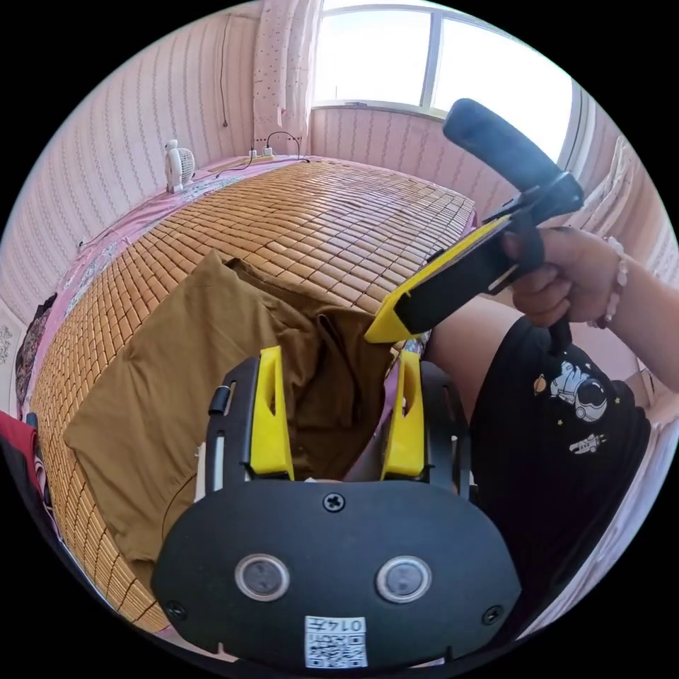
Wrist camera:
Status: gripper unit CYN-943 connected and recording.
1. What's the 3D distance the woven bamboo mat at column 332, row 219 to the brown long sleeve at column 212, row 368? Answer in a sentence.
It's about 412 mm.
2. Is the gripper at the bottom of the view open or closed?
Open
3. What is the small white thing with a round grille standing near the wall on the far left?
It looks like a small white electric fan.
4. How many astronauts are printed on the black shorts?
One
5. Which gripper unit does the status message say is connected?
The connected gripper unit is CYN-943.
6. Compared to the brown long sleeve at column 212, row 368, how much farther from the lens is the woven bamboo mat at column 332, row 219? Answer in a sentence.
I'd say 206 mm.
